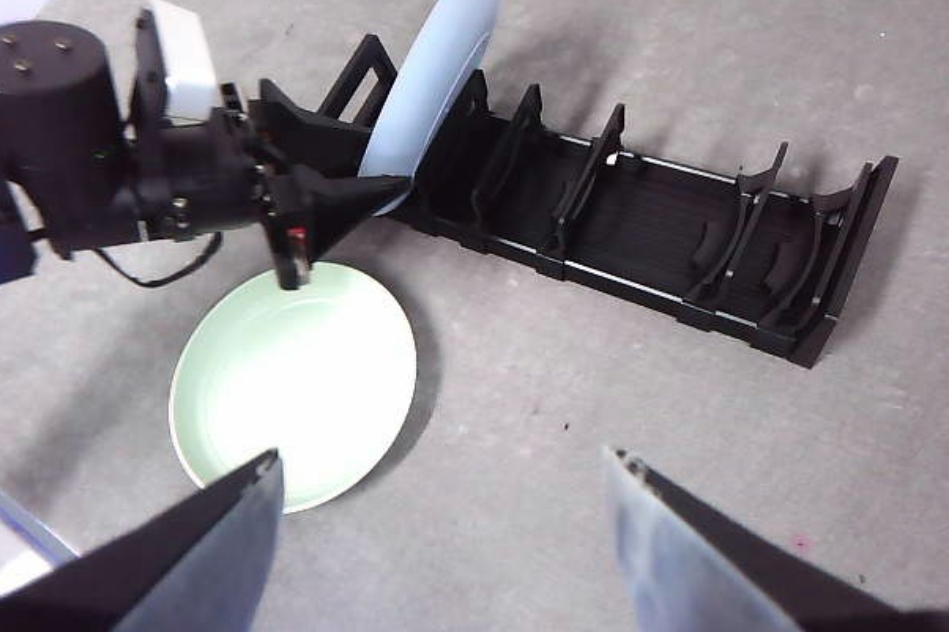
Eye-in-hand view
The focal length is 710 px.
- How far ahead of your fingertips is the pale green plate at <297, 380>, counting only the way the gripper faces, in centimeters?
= 39.2
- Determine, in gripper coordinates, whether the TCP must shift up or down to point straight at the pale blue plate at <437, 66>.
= up
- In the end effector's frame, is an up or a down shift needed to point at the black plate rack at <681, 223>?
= down
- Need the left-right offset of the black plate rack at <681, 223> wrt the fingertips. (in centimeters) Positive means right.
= 16.8
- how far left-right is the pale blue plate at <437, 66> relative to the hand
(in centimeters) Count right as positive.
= -1.1
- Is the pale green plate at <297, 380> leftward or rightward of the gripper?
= left
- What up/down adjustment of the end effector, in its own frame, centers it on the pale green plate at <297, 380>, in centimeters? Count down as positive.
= 16.7
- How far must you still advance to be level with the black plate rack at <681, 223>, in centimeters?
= 40.6
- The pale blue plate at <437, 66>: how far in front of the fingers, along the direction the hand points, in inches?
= 13.4
